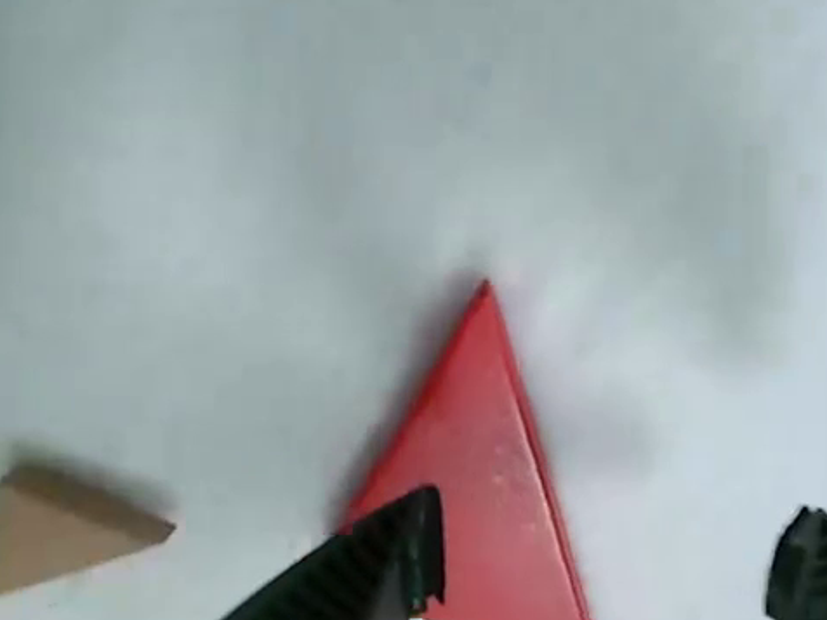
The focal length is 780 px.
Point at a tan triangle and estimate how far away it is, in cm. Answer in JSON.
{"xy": [56, 527], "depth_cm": 17.0}
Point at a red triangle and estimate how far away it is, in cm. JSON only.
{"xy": [466, 440], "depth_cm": 16.1}
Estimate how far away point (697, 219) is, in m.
0.142
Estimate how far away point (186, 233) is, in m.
0.148
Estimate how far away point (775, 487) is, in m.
0.166
